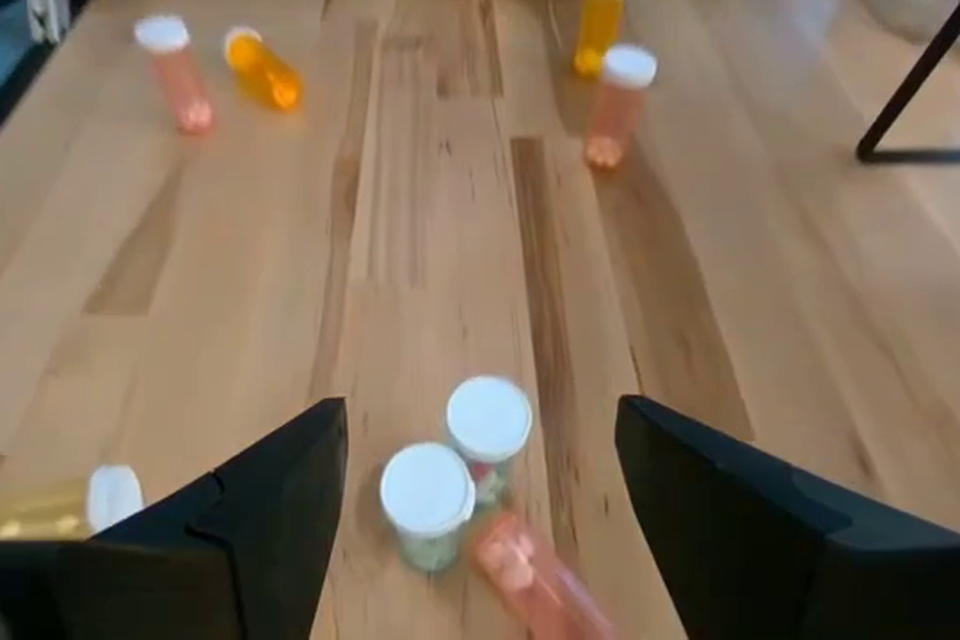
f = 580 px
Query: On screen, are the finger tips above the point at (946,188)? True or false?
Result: false
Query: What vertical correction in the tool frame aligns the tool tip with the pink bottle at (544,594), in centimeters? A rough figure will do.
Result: 10 down
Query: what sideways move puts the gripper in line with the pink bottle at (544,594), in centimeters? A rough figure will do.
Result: 3 to the right
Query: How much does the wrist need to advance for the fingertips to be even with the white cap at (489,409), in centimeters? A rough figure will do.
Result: 6
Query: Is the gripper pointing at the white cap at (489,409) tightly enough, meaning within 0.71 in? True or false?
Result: false
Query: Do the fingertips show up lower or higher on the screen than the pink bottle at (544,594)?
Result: higher
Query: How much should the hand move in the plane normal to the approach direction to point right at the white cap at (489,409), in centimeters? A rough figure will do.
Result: 1 to the right, then 3 down
